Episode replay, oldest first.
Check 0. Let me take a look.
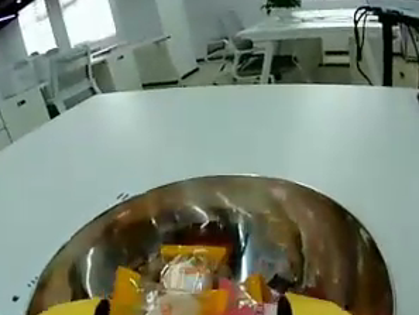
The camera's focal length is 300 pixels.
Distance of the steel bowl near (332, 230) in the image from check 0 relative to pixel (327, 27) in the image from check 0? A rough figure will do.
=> about 77 in
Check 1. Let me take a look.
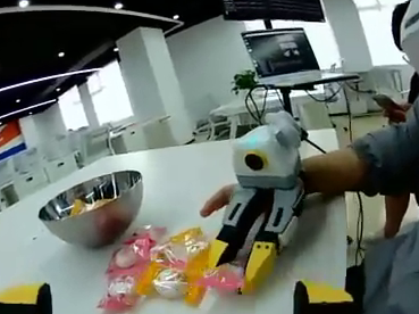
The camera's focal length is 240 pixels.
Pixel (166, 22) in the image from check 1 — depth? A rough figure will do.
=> about 177 in
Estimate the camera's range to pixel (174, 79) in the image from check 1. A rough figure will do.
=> about 186 in
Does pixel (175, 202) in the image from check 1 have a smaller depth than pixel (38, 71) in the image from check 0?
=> yes
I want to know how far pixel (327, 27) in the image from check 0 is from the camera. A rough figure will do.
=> about 68 in
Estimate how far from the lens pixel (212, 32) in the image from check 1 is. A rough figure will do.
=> about 189 in
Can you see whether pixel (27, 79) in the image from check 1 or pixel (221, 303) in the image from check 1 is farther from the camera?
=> pixel (27, 79) in the image from check 1
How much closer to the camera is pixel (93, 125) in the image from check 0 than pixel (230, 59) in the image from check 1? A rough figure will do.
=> 163 in
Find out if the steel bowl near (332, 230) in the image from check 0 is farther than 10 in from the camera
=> no
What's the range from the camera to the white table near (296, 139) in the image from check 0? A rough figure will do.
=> about 18 in
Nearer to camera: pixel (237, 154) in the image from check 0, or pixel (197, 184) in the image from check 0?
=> pixel (197, 184) in the image from check 0
